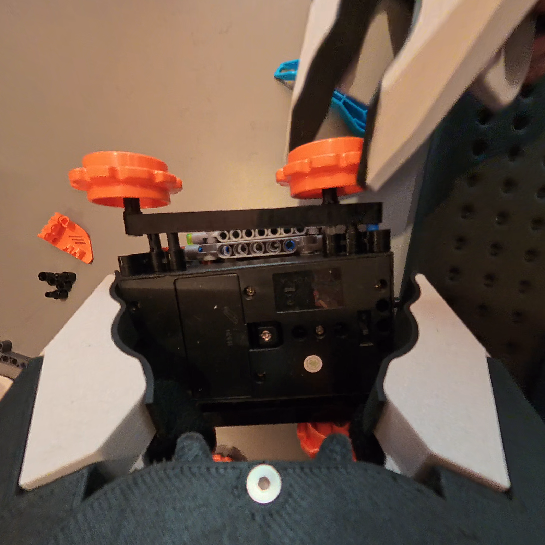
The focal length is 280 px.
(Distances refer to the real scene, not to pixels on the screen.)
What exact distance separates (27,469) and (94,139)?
0.246 m

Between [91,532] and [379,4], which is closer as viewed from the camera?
[91,532]

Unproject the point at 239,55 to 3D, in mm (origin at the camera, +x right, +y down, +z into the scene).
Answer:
(-26, -166, 227)

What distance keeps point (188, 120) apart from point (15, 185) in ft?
0.497

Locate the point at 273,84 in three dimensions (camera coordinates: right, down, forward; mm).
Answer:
(1, -143, 226)

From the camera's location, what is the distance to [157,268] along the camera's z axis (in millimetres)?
111

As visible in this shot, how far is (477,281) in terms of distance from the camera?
195 mm

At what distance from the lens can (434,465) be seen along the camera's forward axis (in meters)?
0.054

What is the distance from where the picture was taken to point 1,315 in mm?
221

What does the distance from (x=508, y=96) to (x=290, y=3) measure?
0.661 ft

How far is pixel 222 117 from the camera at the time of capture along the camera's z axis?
0.739 ft

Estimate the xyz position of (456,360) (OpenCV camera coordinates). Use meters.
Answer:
(0.052, 0.026, 0.078)

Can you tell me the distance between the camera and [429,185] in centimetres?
21.0

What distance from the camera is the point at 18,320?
22.0 cm

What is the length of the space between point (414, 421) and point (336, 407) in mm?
54

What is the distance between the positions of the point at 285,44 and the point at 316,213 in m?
0.194

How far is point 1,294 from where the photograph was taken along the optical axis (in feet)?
0.728

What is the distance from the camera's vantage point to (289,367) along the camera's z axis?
4.22 inches

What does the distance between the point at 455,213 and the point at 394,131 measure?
146 mm

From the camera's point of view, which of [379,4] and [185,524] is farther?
[379,4]
